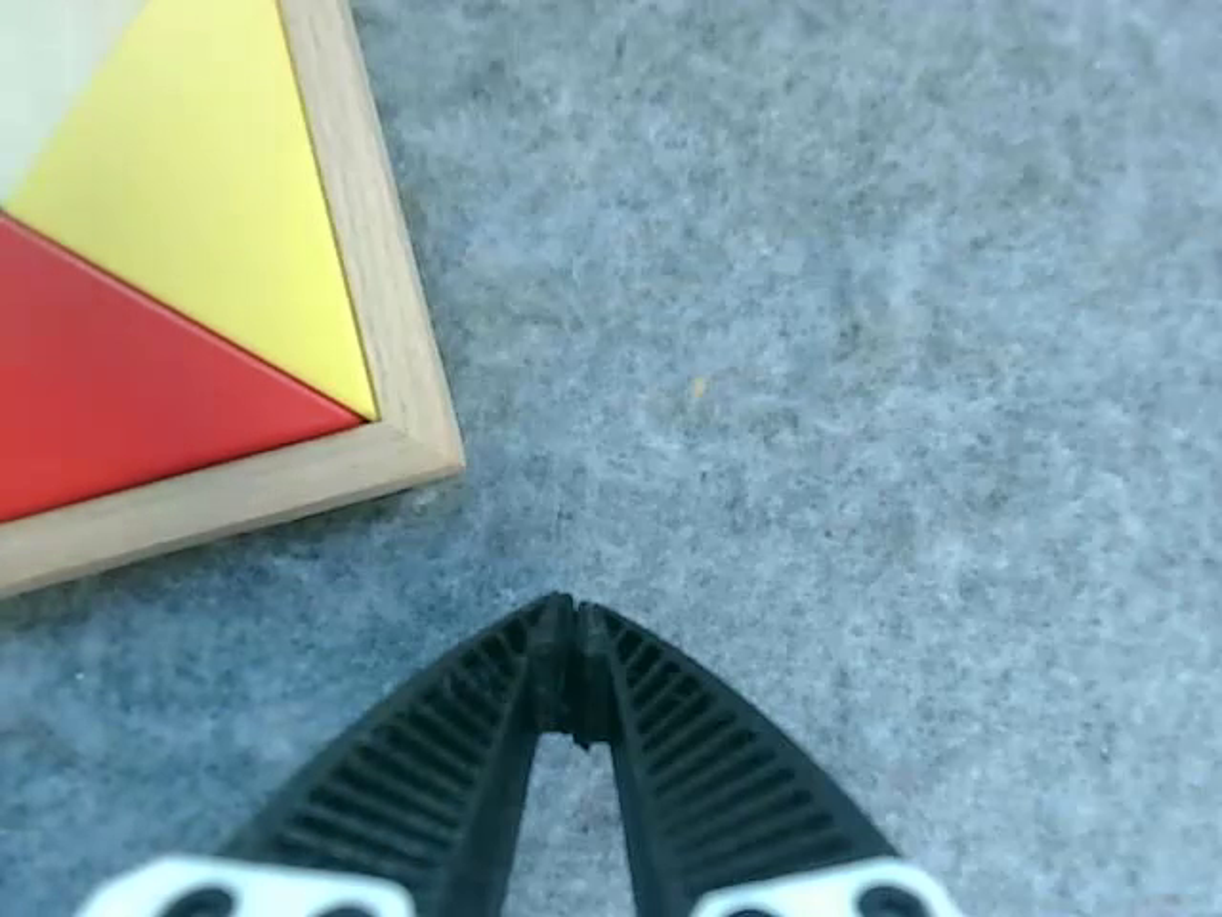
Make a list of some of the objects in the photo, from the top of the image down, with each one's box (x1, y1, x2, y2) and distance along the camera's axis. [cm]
- yellow triangle block: [6, 0, 376, 418]; 13.6 cm
- wooden puzzle tray: [0, 0, 464, 596]; 13.3 cm
- red triangle block: [0, 214, 361, 522]; 13.1 cm

